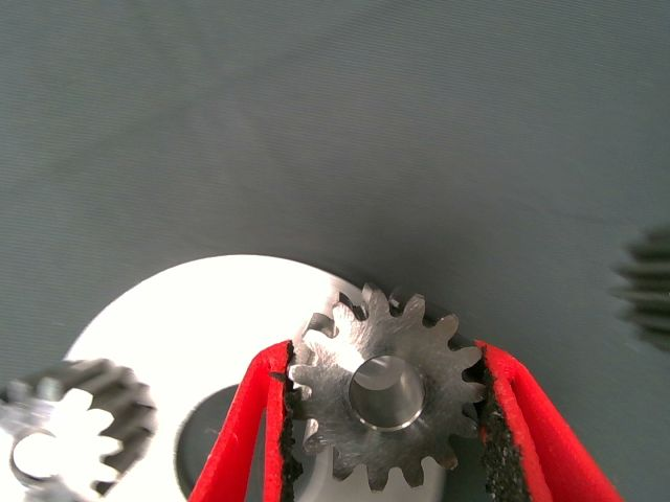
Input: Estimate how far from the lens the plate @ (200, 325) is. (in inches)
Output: 5.6
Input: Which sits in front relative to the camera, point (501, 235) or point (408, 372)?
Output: point (408, 372)
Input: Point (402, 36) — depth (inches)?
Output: 6.3
